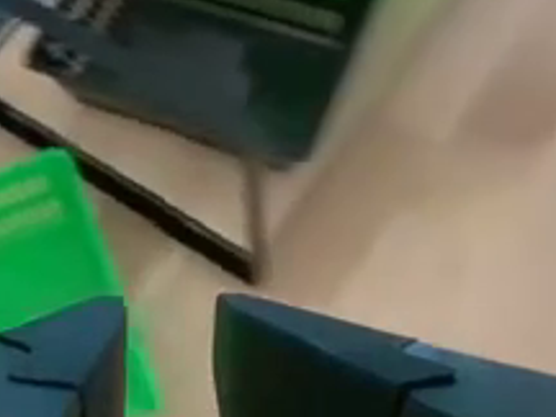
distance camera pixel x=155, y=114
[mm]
Approx. 425 mm
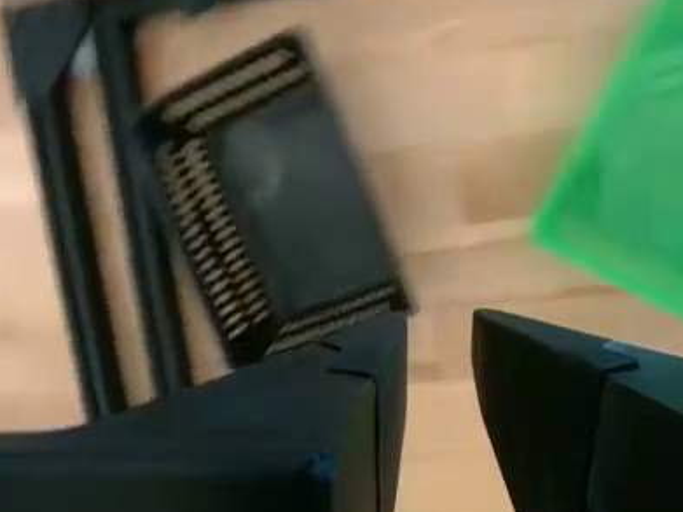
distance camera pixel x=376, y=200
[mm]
Approx. 326 mm
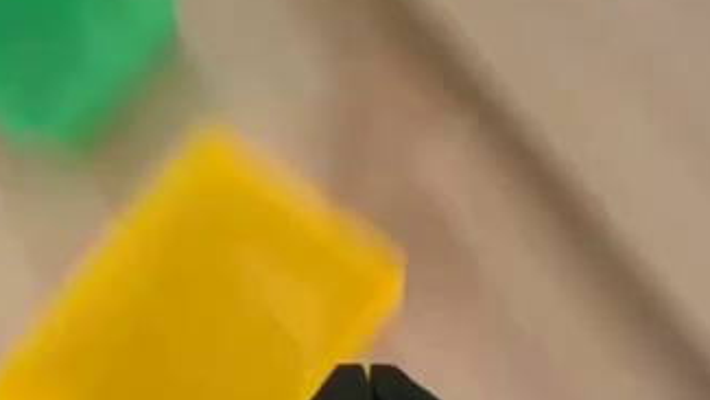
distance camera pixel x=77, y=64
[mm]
Approx. 371 mm
